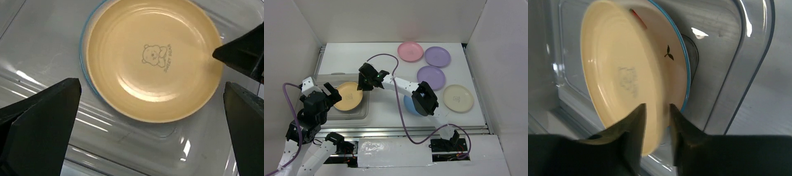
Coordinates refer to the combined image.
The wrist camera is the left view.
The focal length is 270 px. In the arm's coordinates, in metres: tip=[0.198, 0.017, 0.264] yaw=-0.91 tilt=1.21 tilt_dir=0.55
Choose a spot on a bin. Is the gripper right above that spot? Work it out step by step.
Bin: pixel (31, 6)
Going straight down, the gripper lands at: (107, 120)
Error right in the image ≈ -0.123 m
Error up in the image ≈ 0.164 m
Image right, in the arm's axes = (cos(yaw), sin(yaw)) = (cos(-0.91), sin(-0.91)) = (0.614, -0.790)
Image up, in the arm's axes = (-sin(yaw), cos(yaw)) = (0.790, 0.614)
Move = error right × image right + error up × image up = -0.123 × (0.614, -0.790) + 0.164 × (0.790, 0.614) = (0.054, 0.198) m
New position = tip + move = (0.198, 0.017) + (0.054, 0.198) = (0.252, 0.215) m
Distance to move = √(0.054² + 0.198²) = 0.205 m
Lined up (within 0.02 m)? 0.205 ≥ 0.02, so no
